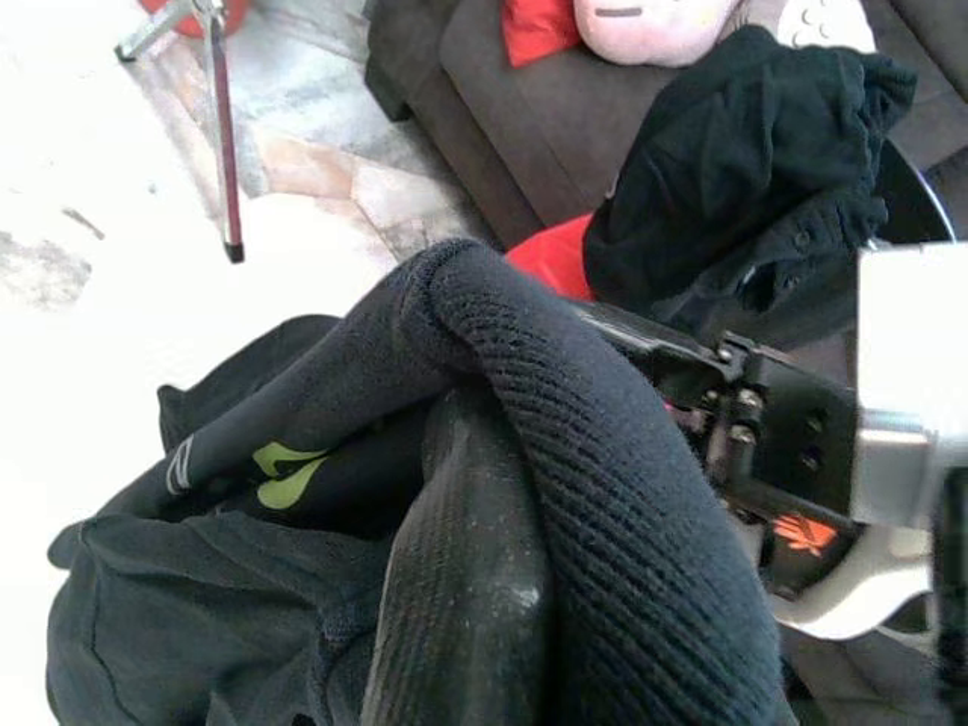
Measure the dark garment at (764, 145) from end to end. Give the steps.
Actual size ~ 22.5 cm
Edges: (704, 315), (798, 50)
Size in pixels = sqrt((798 - 704)**2 + (315 - 50)**2) = 281 px
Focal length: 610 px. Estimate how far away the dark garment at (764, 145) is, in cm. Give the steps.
Distance from the camera = focal length * actual size / size in pixels = 610 * 22.5 / 281 = 48.8 cm
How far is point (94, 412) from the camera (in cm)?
76.8
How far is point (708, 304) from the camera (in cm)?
55.8
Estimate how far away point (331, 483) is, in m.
0.100
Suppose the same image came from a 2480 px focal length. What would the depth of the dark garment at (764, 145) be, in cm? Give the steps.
Distance from the camera = focal length * actual size / size in pixels = 2480 * 22.5 / 281 = 198.6 cm
